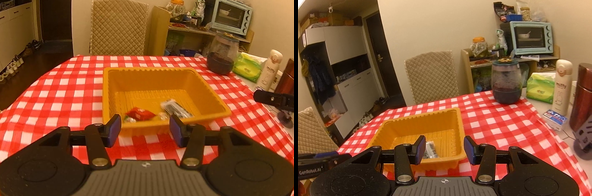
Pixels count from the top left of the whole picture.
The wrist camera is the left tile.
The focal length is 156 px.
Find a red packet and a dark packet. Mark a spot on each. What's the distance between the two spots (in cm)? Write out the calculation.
Red packet: pixel (140, 113), depth ≈ 33.2 cm
Dark packet: pixel (175, 108), depth ≈ 37.0 cm
Offset in the image plane ≈ 8.6 cm
Depth offset = 37.0 - 33.2 = 3.8 cm
Total distance = sqrt(offset in the image plane^2 + depth offset^2) = sqrt(8.6^2 + 3.8^2) = 9.4 cm
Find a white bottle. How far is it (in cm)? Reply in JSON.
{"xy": [270, 69], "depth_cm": 48.1}
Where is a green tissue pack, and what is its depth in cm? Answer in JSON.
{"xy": [247, 67], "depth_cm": 61.6}
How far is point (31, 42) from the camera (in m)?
2.320
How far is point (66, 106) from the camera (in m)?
0.357
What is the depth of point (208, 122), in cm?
33.2
